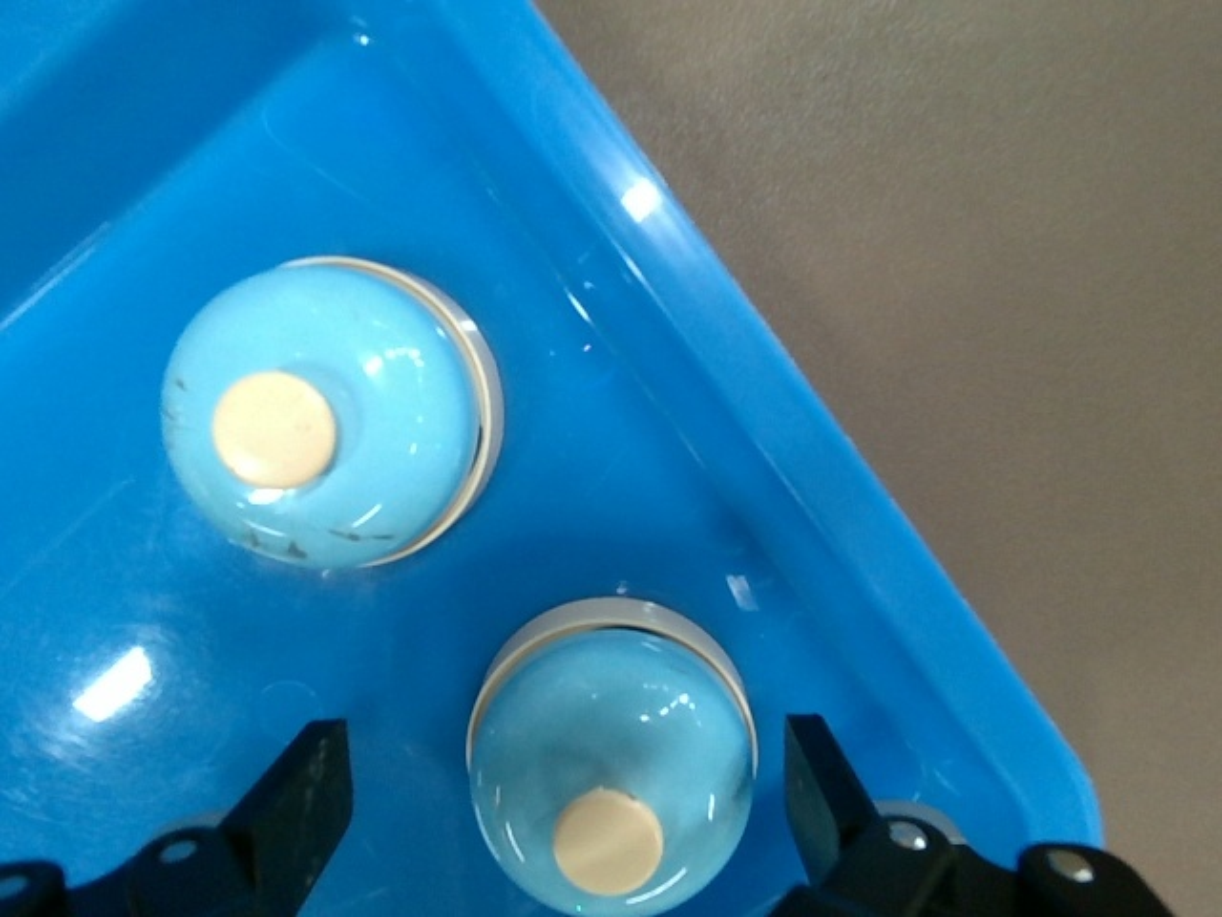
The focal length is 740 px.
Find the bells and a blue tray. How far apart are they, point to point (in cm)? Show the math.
Bells: pixel (325, 411), depth ≈ 12.5 cm
Blue tray: pixel (631, 201), depth ≈ 13.0 cm
Difference in the image plane ≈ 6.4 cm
Depth difference = 13.0 − 12.5 = 0.5 cm
Total distance = √(difference in the image plane² + depth difference²) = √(6.4² + 0.5²) = 6.4 cm
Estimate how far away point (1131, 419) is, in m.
0.165
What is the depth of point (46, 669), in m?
0.176
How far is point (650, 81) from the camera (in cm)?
15.7
